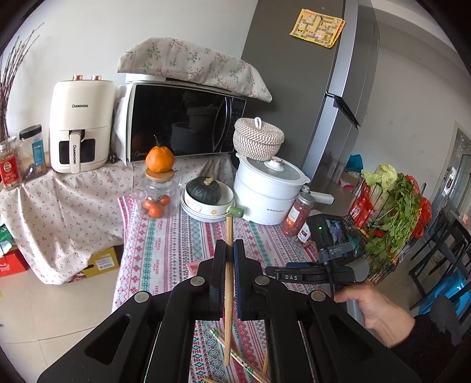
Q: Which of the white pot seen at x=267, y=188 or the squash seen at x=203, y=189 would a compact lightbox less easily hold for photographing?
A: the white pot
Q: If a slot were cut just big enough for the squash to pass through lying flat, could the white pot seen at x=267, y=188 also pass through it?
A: no
